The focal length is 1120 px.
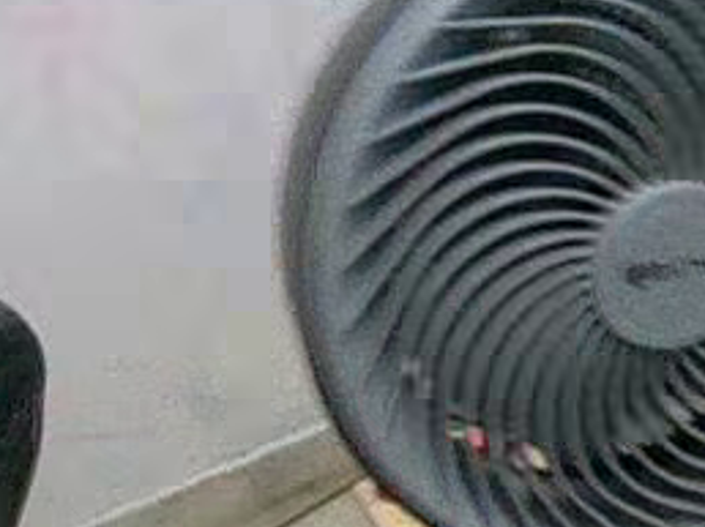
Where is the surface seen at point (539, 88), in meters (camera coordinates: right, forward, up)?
(0.062, 0.372, 0.057)

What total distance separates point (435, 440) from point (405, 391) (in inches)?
0.94

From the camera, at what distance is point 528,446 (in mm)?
405

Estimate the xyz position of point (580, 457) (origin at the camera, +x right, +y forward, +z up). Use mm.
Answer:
(84, 409, -72)

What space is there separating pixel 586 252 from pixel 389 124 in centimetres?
8.2

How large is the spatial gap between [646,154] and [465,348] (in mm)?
90

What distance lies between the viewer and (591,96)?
0.377m

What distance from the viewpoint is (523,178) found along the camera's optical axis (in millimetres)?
379

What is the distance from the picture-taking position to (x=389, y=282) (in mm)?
377

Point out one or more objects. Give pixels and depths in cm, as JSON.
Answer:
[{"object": "grey fan", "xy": [643, 230], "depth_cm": 38.3}]

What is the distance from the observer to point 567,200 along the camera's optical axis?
38.2cm

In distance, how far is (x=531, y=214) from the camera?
376mm

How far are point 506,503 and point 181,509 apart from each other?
937 millimetres

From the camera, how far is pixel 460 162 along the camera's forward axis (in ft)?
1.226

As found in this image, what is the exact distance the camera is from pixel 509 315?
15.22 inches
